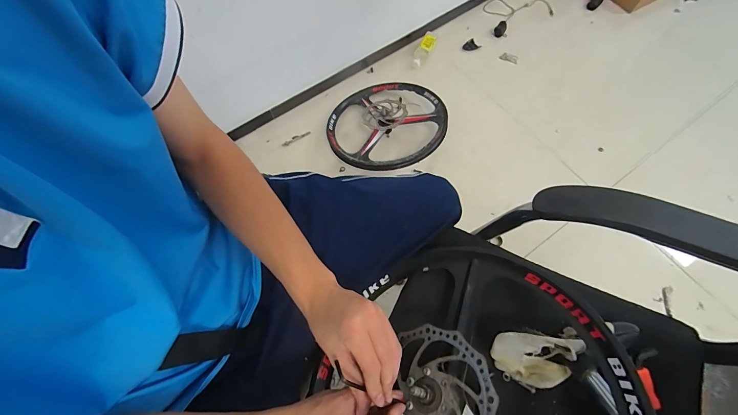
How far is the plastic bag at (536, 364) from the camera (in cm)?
43.1
